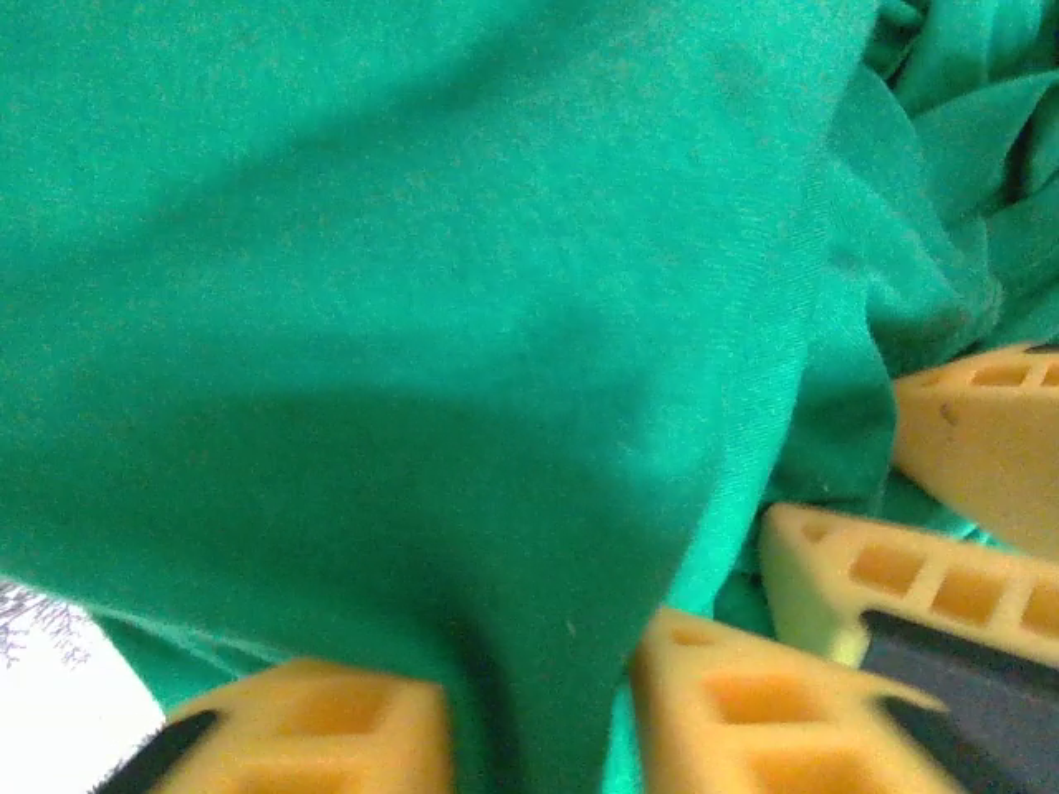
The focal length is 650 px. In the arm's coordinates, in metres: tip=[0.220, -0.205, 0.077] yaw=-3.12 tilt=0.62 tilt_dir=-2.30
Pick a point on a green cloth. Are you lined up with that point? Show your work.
Green cloth: pixel (432, 326)
Going straight down, the gripper lands at: (547, 633)
Gap right in the image ≈ -0.016 m
Gap up in the image ≈ 0.044 m
Image right, in the arm's axes = (cos(yaw), sin(yaw)) = (cos(-3.12), sin(-3.12)) = (-1.000, -0.022)
Image up, in the arm's axes = (-sin(yaw), cos(yaw)) = (0.022, -1.000)
Move = gap right × image right + gap up × image up = -0.016 × (-1.000, -0.022) + 0.044 × (0.022, -1.000) = (0.017, -0.044) m
Target = tip + move = (0.220, -0.205) + (0.017, -0.044) = (0.237, -0.249) m
Length of the move = √(0.017² + (-0.044)²) = 0.047 m
Lined up (within 0.02 m)? 0.047 ≥ 0.02, so no
